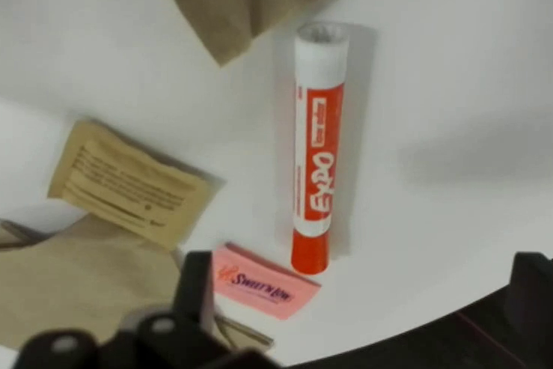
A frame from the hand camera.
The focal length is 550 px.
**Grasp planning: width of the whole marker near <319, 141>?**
0.018 metres.

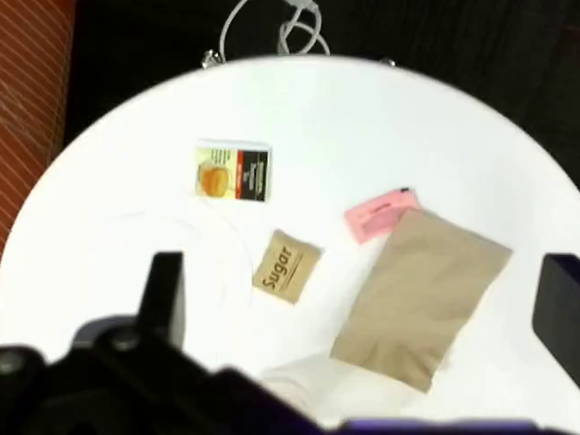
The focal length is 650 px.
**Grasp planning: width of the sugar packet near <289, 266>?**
0.047 metres.

